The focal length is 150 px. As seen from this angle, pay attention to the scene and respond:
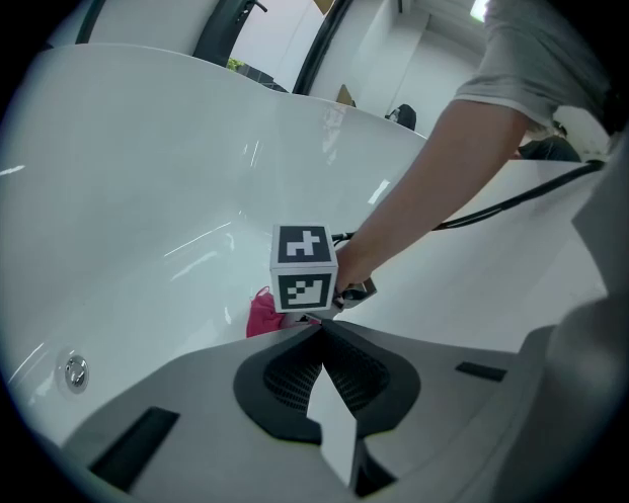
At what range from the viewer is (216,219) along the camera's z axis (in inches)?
13.74

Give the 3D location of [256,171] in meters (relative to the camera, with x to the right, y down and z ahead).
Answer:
(-0.155, -0.214, 0.369)

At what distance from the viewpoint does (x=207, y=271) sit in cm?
29.8

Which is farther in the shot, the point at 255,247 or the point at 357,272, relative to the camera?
the point at 255,247

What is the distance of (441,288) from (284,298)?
0.374 metres

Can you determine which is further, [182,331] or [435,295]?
[435,295]

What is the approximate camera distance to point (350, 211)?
1.141 ft

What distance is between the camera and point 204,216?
31.8 cm

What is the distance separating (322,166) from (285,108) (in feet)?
0.679

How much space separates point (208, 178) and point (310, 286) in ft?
1.130

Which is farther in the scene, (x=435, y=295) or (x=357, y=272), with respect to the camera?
(x=435, y=295)

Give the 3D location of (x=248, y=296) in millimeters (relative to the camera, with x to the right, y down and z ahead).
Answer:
(-144, 98, 314)

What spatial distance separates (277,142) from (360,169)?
0.227 m

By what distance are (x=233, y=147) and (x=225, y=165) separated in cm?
5.1

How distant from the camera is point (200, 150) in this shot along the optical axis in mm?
242

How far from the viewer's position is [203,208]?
309mm

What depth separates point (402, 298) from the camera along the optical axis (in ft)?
1.080

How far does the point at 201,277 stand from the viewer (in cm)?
28.5

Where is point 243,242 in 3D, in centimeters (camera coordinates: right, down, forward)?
(-18.2, -2.3, 37.3)

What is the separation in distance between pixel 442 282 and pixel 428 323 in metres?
0.103

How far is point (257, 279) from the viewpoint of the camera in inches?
13.50
